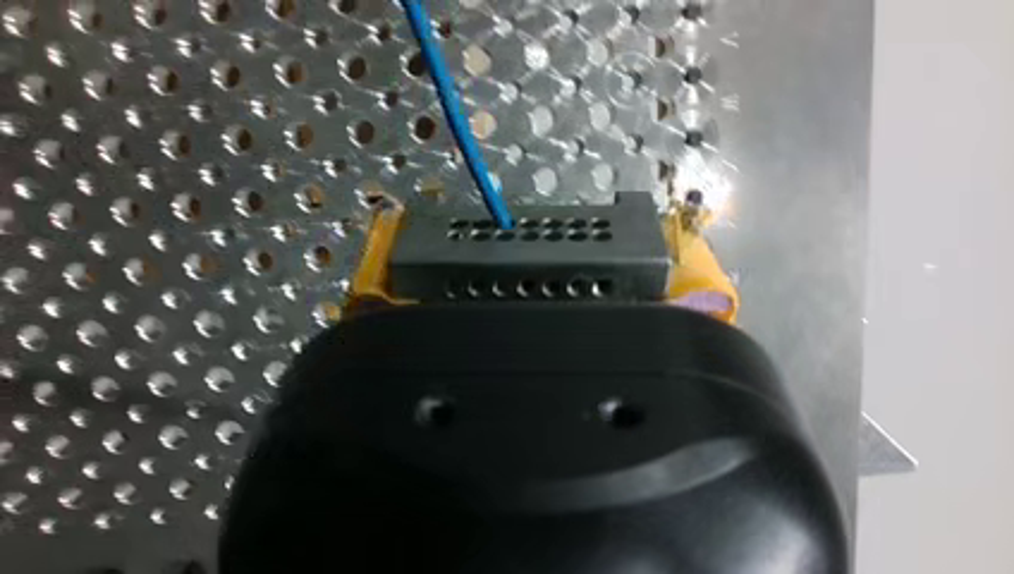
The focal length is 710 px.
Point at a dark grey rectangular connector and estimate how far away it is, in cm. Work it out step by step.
Location: (579, 252)
Edge pixels: (395, 246), (666, 246)
Size in the image = 666 - 395 = 271 px
True size ~ 4.1 cm
Distance = focal length * true size / size in the image = 710 * 4.1 / 271 = 10.7 cm
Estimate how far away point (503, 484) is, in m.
0.063
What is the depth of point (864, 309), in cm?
26.1
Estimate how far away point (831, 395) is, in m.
0.268
